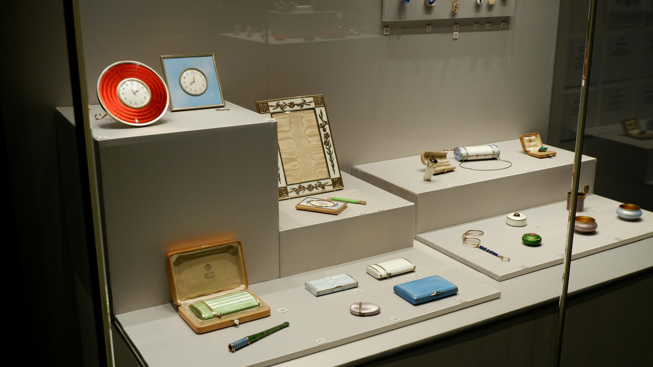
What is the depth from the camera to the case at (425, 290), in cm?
111.6
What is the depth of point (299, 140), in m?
1.370
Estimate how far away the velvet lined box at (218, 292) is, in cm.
105.5
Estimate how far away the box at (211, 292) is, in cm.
105.5
